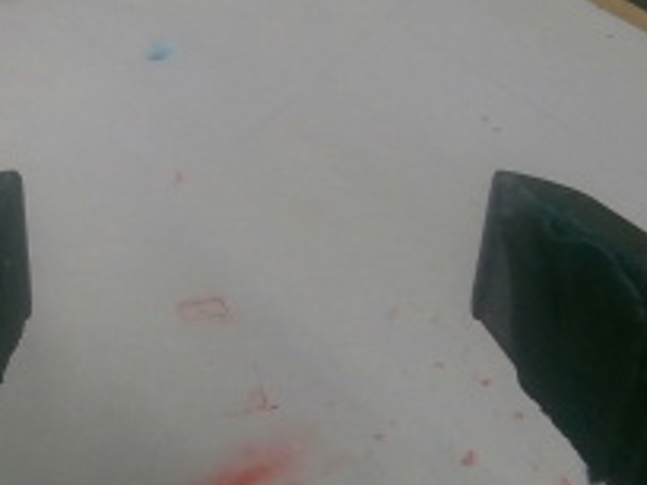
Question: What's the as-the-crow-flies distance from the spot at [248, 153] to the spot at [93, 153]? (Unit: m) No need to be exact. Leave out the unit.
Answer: 0.05

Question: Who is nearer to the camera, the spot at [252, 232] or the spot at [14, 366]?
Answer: spot at [14, 366]

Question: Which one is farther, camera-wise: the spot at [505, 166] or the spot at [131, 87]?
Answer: spot at [505, 166]

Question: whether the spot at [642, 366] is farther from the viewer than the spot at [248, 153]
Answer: no

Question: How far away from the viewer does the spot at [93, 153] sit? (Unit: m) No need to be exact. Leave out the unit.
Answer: 0.19

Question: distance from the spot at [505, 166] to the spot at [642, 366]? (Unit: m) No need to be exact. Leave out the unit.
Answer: 0.21

